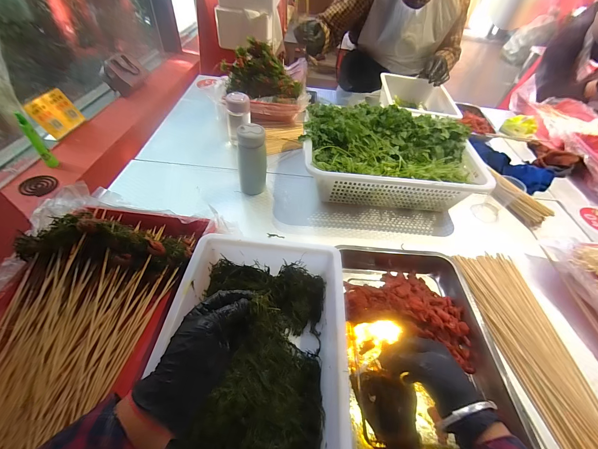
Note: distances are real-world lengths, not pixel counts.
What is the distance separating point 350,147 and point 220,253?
1.345ft

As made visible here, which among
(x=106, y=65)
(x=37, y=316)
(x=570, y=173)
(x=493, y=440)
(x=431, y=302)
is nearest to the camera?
(x=493, y=440)

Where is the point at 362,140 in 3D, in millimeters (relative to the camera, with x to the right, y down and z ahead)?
(166, -219, 686)

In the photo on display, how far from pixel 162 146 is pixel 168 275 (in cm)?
48.1

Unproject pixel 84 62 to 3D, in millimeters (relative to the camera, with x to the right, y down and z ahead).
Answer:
(-1081, -817, 1330)

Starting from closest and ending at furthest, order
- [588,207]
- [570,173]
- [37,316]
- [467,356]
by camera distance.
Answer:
[37,316] < [467,356] < [588,207] < [570,173]

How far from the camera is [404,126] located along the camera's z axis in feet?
2.362

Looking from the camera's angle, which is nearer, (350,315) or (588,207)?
(350,315)

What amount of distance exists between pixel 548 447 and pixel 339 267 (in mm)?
385

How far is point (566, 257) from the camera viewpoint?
0.528 metres

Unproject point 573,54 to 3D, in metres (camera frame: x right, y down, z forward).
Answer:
(1.165, -0.721, 1.118)

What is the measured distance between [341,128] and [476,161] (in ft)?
1.085

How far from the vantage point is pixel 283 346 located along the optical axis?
0.421m

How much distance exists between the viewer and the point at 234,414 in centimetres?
34.0

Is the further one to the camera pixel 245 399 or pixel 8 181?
pixel 8 181

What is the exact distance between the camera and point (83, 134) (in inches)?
43.79

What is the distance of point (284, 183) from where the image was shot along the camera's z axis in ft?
2.279

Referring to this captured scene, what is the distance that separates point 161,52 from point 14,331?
1913 millimetres

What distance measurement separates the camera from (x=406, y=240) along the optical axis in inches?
23.84

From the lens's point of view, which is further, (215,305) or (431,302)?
(431,302)

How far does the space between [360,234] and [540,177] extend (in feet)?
1.995

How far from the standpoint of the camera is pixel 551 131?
94.7 cm

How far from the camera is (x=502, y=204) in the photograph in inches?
27.25
